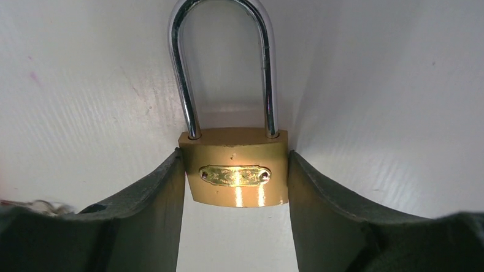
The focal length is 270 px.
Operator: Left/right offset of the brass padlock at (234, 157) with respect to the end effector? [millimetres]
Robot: 2 millimetres to the left, more or less.
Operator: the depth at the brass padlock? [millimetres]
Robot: That's 134 millimetres.
